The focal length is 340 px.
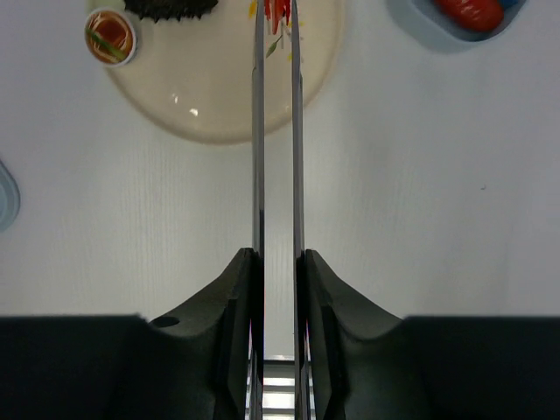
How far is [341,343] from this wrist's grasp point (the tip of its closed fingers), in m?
0.093

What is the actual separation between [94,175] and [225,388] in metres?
0.304

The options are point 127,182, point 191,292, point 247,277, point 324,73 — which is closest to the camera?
point 247,277

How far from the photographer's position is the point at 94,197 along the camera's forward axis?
1.051 feet

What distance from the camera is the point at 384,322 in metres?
0.071

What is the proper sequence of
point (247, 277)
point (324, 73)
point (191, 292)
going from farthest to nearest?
1. point (191, 292)
2. point (324, 73)
3. point (247, 277)

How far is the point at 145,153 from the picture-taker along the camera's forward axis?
313 millimetres

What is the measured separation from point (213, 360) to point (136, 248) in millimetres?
303

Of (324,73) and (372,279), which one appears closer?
(324,73)

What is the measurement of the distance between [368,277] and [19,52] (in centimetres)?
37.7

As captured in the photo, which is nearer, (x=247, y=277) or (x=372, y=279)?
(x=247, y=277)

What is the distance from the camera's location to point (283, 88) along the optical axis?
298mm

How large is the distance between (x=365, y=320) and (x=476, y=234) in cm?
32.0

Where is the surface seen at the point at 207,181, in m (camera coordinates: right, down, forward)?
(-0.071, -0.030, 0.320)

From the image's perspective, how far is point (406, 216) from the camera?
0.335 metres

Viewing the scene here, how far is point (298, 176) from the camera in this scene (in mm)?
322

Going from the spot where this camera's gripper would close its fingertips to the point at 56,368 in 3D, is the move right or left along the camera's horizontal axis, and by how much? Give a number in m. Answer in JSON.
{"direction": "left", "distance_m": 0.019}

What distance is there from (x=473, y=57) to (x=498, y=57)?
0.023 meters

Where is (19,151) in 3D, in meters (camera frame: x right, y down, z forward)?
(-0.241, -0.057, 0.309)

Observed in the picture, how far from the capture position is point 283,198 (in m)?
0.326

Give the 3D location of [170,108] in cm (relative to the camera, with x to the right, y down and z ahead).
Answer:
(-9.9, -9.2, 29.9)

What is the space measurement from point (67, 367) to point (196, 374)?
0.083ft

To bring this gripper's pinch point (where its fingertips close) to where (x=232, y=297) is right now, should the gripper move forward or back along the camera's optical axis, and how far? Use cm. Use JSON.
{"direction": "back", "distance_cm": 5.7}

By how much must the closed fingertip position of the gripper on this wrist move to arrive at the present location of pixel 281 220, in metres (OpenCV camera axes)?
(0.000, -0.012, 0.182)

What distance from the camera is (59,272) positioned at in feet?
1.102

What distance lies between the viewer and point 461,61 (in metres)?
0.304
